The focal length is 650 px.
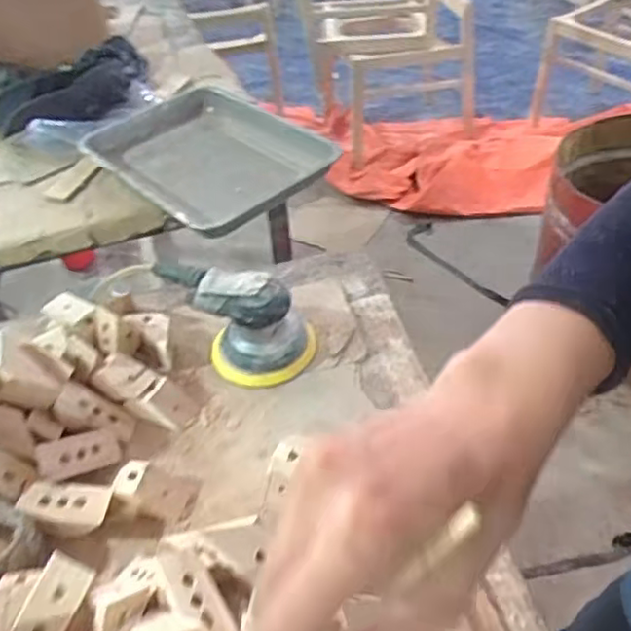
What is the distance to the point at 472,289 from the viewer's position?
2.063 metres

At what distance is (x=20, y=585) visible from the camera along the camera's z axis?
0.518 meters

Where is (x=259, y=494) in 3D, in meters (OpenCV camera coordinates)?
(-0.052, 0.166, 0.601)

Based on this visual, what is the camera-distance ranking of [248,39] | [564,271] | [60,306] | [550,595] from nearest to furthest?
[564,271] → [60,306] → [550,595] → [248,39]

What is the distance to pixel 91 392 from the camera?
67.6cm

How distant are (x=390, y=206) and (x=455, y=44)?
0.732 meters

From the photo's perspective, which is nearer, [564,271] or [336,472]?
[336,472]

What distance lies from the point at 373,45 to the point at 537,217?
0.957 meters

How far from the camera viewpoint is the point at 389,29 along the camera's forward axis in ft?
8.469

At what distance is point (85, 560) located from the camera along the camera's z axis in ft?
1.924

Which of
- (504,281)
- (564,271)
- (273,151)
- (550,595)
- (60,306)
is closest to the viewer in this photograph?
(564,271)

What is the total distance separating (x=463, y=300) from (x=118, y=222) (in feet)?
4.181

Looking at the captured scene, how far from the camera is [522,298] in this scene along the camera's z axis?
299 millimetres

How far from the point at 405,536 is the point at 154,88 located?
1409mm

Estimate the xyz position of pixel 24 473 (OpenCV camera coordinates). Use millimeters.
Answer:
(-279, 152, 621)

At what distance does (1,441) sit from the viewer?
0.613 metres

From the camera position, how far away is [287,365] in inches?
28.20

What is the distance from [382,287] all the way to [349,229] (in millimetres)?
1566

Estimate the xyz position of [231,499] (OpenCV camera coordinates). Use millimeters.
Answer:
(-79, 172, 604)

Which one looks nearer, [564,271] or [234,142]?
[564,271]

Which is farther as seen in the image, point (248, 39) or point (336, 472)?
point (248, 39)

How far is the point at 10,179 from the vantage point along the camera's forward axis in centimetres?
119.8

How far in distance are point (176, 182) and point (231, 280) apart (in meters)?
0.500
